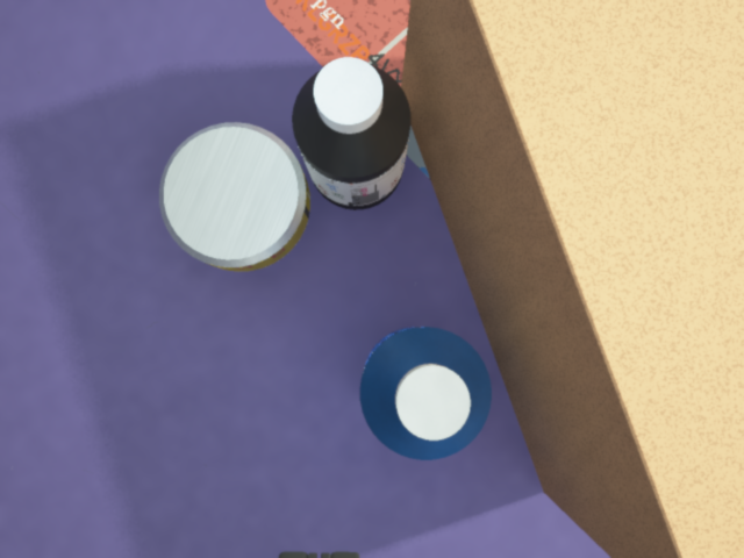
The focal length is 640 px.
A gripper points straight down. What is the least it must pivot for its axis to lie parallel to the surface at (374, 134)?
33°
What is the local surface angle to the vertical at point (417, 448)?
35°
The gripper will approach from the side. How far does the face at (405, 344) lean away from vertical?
35°
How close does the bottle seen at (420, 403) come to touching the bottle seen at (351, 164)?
77 millimeters
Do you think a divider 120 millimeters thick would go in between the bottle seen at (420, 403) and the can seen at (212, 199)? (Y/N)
N
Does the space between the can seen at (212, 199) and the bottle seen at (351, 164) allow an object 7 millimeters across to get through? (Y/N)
N
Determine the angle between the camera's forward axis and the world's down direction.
5°
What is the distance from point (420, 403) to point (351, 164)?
119 millimeters
